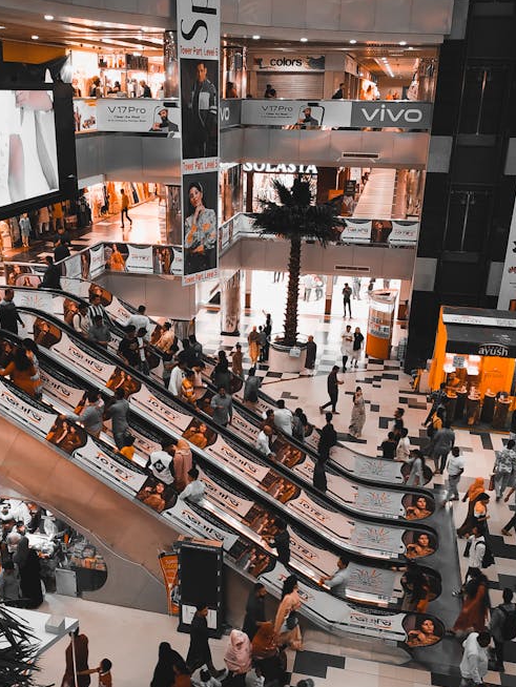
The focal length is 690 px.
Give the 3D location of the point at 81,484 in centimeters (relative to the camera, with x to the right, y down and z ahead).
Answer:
(-248, 198, 951)

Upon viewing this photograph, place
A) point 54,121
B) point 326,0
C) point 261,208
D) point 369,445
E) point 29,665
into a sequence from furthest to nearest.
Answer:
point 261,208, point 326,0, point 369,445, point 54,121, point 29,665

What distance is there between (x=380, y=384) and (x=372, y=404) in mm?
1574

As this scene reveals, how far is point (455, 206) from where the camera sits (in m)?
19.8

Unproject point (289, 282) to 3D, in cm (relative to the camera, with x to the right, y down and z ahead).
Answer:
(91, -179, 2032)

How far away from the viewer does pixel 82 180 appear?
16466 mm

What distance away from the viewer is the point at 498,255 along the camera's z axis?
19717 mm

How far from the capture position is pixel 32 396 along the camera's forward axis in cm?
993

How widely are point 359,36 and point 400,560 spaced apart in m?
13.9

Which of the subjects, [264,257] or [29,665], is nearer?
[29,665]

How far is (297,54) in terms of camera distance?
25052 mm

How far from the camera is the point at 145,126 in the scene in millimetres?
16861

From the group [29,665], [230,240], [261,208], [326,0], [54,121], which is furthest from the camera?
[261,208]

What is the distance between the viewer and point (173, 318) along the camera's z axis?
62.2ft

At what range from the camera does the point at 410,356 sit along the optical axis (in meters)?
20.9

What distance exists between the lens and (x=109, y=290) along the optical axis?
1842cm

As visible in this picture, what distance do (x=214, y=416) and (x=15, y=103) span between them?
6810 mm

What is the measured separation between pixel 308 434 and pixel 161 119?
28.2 ft

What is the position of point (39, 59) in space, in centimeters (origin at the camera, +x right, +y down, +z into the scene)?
(-644, -836, 2019)

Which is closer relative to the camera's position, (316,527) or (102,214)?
(316,527)

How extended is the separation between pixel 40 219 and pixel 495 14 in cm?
1438

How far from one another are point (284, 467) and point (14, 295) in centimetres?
606

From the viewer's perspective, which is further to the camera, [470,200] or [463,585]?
[470,200]
